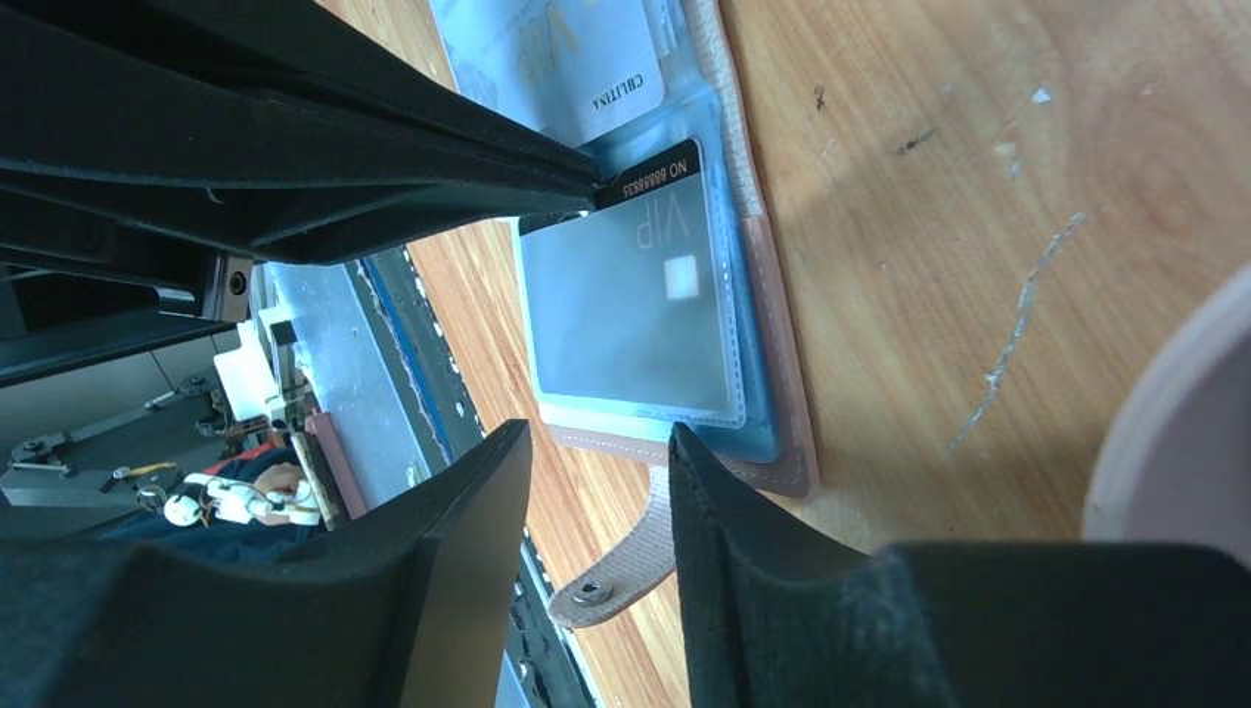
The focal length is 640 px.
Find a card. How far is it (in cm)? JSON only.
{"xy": [627, 313], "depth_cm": 15.1}
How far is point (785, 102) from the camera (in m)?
0.110
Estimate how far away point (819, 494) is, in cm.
13.3
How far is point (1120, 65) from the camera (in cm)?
7.2
